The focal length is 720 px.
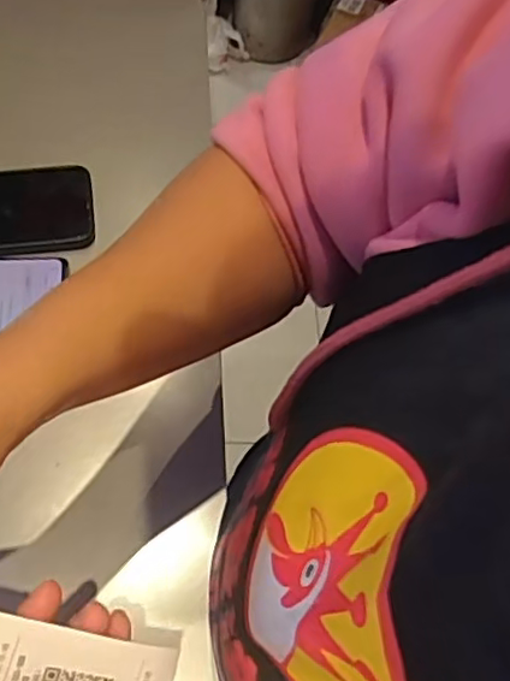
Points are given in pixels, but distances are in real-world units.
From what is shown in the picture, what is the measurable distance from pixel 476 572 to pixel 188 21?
2.006 ft

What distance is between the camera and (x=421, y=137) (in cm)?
28.4

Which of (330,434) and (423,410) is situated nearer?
(423,410)

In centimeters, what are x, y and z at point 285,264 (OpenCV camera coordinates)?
(1.4, -3.7, 35.0)

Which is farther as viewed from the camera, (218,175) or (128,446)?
(128,446)

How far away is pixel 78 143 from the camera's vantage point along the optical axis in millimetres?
725

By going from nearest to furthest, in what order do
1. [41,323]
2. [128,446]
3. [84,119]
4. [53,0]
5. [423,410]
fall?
[423,410] < [41,323] < [128,446] < [53,0] < [84,119]

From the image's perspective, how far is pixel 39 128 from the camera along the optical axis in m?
0.700

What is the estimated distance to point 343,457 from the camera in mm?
281

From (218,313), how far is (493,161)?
147mm

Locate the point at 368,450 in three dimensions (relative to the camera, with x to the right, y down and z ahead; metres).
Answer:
(0.040, 0.039, 0.271)

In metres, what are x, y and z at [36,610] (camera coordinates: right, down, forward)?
(-0.087, 0.107, 0.288)

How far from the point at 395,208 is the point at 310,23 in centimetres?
158.8

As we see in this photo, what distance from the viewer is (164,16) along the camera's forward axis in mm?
659

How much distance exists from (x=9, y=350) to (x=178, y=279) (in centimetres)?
8.1

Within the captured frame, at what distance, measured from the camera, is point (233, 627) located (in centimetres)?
33.1

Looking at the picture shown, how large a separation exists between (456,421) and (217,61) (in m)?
1.653

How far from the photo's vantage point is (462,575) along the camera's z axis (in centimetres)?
19.1

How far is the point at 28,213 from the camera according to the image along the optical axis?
555 millimetres

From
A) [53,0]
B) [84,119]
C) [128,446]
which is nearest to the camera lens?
[128,446]

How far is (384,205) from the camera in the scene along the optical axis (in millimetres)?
312

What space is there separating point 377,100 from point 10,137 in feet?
1.673

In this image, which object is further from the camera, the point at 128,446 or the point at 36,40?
the point at 36,40
